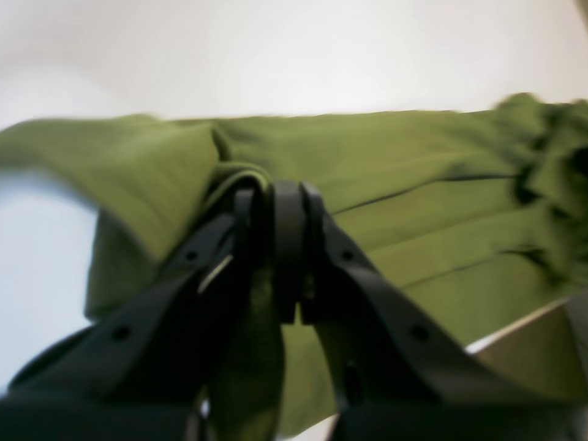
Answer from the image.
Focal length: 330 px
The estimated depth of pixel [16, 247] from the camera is 16.4 centimetres.
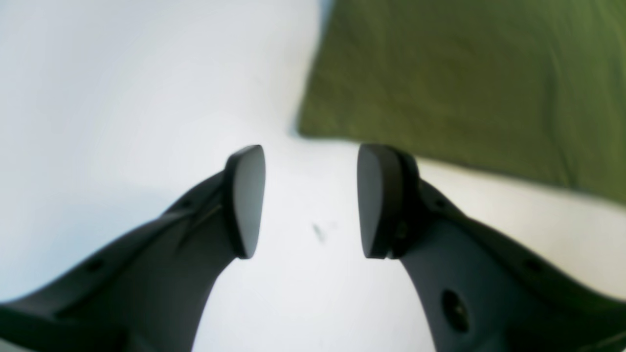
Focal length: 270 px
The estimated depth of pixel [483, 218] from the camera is 19.4 centimetres.
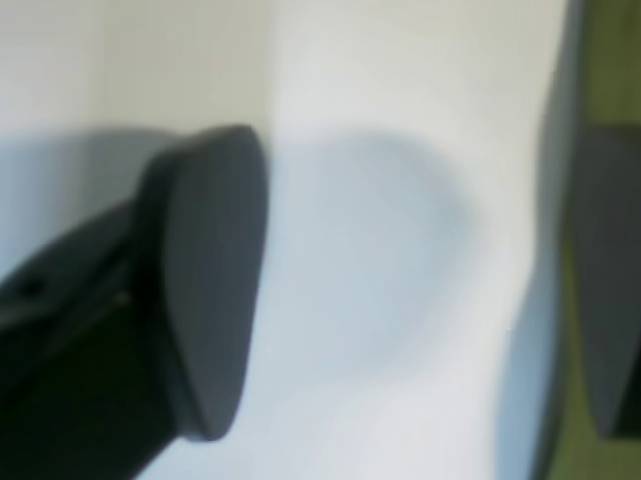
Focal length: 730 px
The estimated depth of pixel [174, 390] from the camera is 9.3 centimetres.
